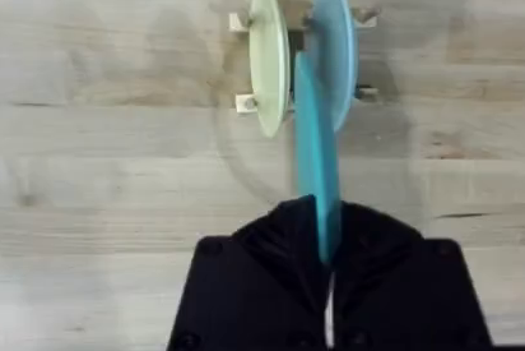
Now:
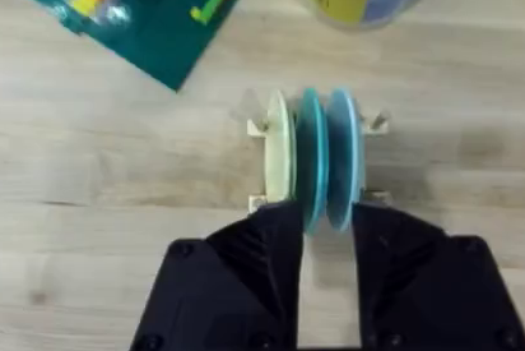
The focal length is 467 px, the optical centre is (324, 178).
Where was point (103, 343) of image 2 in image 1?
[100, 241]
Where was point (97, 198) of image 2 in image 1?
[74, 98]
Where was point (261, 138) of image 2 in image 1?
[245, 33]
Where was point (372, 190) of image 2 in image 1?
[361, 87]
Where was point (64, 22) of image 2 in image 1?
out of view
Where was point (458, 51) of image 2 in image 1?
out of view
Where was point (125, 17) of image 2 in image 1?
out of view
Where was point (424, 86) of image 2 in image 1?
out of view
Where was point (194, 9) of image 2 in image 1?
out of view
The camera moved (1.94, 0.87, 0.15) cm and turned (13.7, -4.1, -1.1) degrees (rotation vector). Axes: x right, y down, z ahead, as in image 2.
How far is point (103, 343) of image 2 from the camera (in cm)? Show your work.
Same point in image 1: (100, 241)
Lens distortion: small
Corrected for the turn = (100, 241) rotated by (-13.7, 4.1, 1.1) degrees = (125, 353)
Shift in x = 125 - 103 = 22 px
Pixels from centre = 125 - 324 = -199 px
Depth = (focal length * move right - pixels from centre * move ahead) / shift = (467 * 1.94 - (-199) * 0.15) / 22 = (905.98 - (-29.85)) / 22 = 935.83 / 22 = 42.5 cm
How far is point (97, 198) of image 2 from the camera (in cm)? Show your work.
Same point in image 1: (74, 98)
Lens distortion: small
Corrected for the turn = (74, 98) rotated by (-13.7, 4.1, 1.1) degrees = (119, 207)
Shift in x = 119 - 97 = 22 px
Pixels from centre = 119 - 324 = -205 px
Depth = (focal length * move right - pixels from centre * move ahead) / shift = (467 * 1.94 - (-205) * 0.15) / 22 = (905.98 - (-30.75)) / 22 = 936.73 / 22 = 42.6 cm
